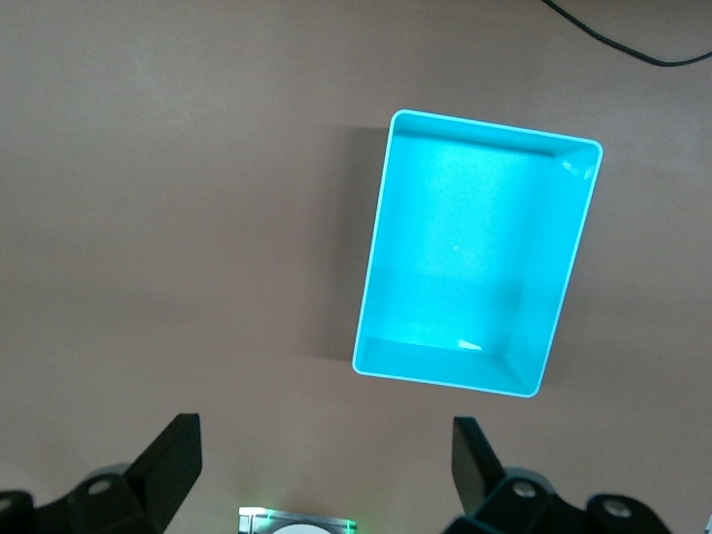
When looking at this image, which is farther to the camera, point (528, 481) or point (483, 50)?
point (483, 50)

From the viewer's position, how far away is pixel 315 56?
1.811 feet

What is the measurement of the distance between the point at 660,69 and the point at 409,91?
0.323 meters

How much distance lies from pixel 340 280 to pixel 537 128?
33.7 centimetres

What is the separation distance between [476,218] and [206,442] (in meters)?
0.542

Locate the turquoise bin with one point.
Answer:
(384, 246)

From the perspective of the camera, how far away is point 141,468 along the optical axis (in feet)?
0.377

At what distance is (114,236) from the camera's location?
0.610m

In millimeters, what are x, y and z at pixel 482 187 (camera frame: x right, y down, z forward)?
(168, -111, 585)

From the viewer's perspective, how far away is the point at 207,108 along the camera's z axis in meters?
0.569

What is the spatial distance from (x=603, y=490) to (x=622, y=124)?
56.9cm

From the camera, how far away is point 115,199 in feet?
1.963

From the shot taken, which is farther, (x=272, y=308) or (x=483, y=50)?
(x=272, y=308)

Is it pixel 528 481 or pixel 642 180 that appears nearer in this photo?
pixel 528 481

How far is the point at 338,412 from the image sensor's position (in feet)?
2.194

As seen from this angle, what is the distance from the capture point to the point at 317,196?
0.593m

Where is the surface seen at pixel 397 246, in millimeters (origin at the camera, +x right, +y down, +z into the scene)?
(55, -31, 605)

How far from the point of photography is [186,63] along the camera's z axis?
1.826 feet
